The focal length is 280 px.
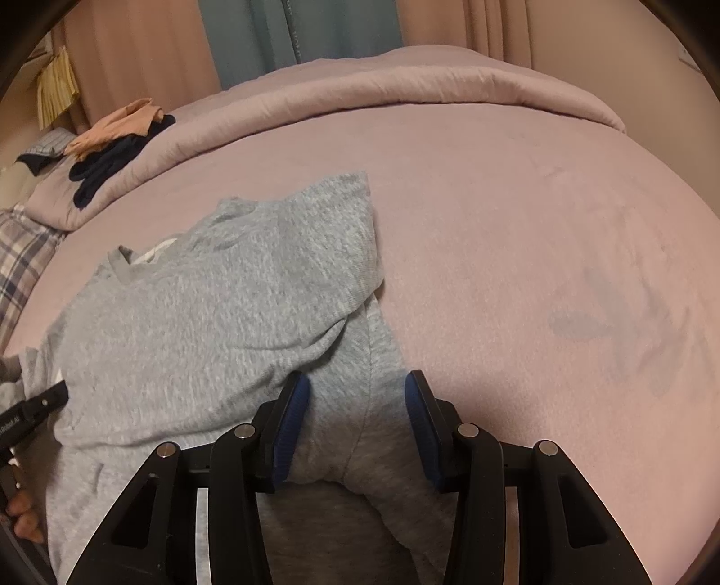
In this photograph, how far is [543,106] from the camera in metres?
0.363

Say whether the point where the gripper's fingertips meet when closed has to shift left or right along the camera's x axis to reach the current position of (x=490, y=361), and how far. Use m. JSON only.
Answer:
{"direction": "right", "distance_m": 0.055}

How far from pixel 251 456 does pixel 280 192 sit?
230mm

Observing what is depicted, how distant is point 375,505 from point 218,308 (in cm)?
12.8

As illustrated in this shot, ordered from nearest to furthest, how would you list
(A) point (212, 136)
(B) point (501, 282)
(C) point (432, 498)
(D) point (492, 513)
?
1. (D) point (492, 513)
2. (C) point (432, 498)
3. (B) point (501, 282)
4. (A) point (212, 136)

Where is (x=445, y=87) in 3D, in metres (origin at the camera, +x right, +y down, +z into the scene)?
(0.153, -0.399, 0.363)

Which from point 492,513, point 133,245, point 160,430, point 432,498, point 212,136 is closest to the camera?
point 492,513

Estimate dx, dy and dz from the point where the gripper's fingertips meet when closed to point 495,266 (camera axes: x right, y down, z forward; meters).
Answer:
(0.075, -0.061, 0.012)

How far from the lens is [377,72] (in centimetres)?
36.0

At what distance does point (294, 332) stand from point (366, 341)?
33 millimetres

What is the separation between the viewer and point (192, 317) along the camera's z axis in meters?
0.144

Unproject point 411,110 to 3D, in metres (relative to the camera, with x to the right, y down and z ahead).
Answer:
(0.084, -0.324, 0.363)

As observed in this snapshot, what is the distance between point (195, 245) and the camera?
186 millimetres

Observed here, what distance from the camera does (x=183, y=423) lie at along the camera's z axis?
10.3 cm

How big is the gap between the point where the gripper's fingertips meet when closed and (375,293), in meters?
0.047

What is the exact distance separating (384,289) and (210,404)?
0.103 meters

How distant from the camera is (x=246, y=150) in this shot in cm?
35.8

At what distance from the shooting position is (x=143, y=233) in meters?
0.261

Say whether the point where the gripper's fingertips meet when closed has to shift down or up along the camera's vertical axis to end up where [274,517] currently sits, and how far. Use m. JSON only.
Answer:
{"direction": "down", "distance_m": 0.042}

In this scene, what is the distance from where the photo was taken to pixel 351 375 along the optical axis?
112 mm

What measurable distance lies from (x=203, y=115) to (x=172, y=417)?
0.583 meters

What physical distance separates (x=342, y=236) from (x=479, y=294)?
3.00 inches

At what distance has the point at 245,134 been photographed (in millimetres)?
409

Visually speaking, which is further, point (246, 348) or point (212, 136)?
point (212, 136)

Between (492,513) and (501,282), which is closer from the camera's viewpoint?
(492,513)

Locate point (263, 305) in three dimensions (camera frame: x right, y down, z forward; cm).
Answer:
(-5.0, -0.2, 13.7)

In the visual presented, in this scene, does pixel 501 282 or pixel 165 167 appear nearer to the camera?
pixel 501 282
